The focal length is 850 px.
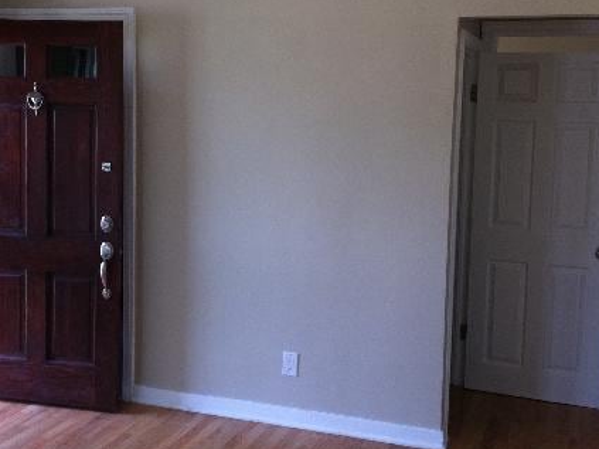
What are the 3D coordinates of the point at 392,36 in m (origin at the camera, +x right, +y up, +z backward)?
(0.42, 0.84, -3.78)

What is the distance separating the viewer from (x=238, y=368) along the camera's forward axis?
4228mm

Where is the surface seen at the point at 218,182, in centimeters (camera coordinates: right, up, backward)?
(-39, 21, -411)

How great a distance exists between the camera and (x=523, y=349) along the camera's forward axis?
4.62 metres

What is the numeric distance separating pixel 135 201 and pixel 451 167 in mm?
1562

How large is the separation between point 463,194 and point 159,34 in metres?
1.79

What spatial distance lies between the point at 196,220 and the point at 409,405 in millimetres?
1349

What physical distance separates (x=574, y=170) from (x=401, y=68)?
121 cm

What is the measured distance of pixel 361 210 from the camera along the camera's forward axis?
12.9 feet

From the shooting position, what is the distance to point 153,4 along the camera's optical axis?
4.09 m

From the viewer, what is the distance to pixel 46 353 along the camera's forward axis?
13.9ft

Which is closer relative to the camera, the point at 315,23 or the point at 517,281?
the point at 315,23

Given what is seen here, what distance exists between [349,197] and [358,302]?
1.62ft

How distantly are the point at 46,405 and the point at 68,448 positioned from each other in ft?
1.81

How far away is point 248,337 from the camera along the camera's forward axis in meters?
4.19

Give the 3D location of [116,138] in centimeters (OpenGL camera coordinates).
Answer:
(-88, 42, -402)

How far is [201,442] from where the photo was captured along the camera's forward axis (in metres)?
3.92

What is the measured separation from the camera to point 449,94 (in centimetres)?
374

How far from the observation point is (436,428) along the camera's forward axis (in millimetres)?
3964
